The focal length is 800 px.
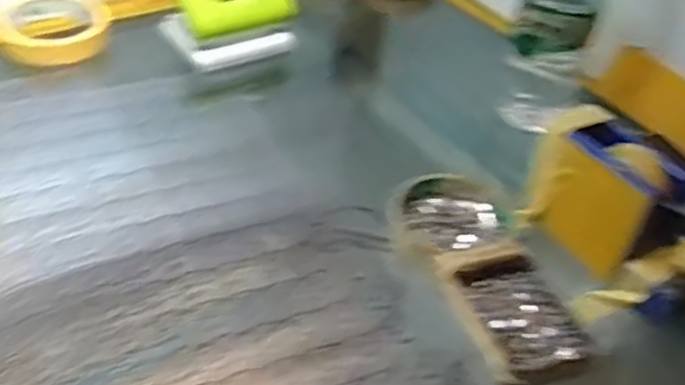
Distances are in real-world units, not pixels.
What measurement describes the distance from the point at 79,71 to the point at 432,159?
0.457 m

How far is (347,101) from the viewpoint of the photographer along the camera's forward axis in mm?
1066

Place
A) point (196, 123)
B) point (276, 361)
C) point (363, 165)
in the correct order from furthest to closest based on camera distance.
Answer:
point (363, 165), point (196, 123), point (276, 361)

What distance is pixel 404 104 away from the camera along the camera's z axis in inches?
40.20

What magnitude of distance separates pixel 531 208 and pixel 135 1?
55.6 centimetres

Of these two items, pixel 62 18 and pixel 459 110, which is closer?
pixel 62 18

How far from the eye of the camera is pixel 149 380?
0.441m

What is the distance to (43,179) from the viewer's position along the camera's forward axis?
56.6 centimetres

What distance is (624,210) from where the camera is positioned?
20.15 inches

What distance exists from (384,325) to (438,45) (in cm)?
52.5

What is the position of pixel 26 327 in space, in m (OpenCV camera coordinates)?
(-0.185, 0.079, 0.461)

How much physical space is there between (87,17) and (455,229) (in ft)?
1.339

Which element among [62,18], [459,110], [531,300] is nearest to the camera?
[531,300]

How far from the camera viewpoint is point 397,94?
3.363ft

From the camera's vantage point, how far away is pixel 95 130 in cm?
61.8

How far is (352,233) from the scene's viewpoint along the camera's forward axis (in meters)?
0.543

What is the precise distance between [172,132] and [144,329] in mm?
193

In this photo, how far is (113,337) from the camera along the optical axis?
1.522 feet

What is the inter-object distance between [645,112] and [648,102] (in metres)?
0.012

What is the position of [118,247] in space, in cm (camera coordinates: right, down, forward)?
(-14.7, 3.6, 51.6)

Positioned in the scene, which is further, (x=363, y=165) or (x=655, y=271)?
(x=363, y=165)

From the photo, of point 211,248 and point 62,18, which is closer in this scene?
point 211,248

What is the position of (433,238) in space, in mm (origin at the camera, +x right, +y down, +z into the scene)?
(62, 32, 552)
